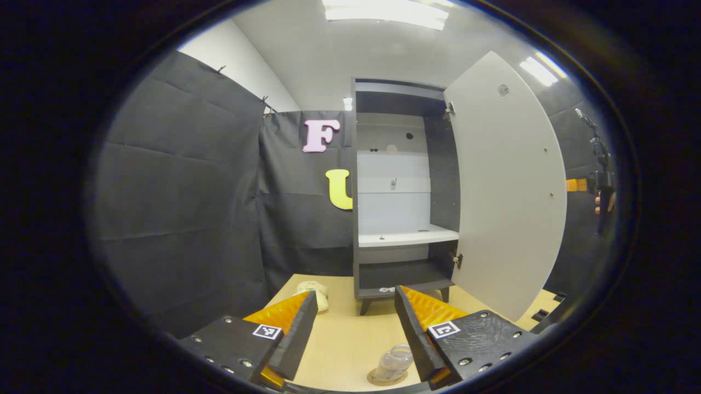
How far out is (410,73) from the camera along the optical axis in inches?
77.52

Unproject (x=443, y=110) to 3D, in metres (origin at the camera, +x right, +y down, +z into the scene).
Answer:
(0.397, -0.424, 0.575)

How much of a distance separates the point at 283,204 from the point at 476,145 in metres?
1.16

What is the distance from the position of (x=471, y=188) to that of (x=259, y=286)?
1351 millimetres

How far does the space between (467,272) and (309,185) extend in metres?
1.16

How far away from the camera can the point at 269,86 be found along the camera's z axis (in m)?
1.89

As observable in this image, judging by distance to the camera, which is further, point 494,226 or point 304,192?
point 304,192

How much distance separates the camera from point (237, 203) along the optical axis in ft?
3.19

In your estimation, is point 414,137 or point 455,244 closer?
point 455,244

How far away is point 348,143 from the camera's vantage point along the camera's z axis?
1413 millimetres

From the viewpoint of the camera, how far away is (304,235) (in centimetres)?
114.4

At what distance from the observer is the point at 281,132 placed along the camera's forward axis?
52.51 inches

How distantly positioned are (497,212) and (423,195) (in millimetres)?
491

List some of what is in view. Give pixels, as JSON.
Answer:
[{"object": "coaster", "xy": [383, 378]}]

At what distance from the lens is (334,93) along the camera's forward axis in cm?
282.2

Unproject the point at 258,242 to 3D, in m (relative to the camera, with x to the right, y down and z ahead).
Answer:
(-0.650, 0.347, 1.081)

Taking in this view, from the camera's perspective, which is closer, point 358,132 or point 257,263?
point 358,132

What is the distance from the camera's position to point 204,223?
26.73 inches
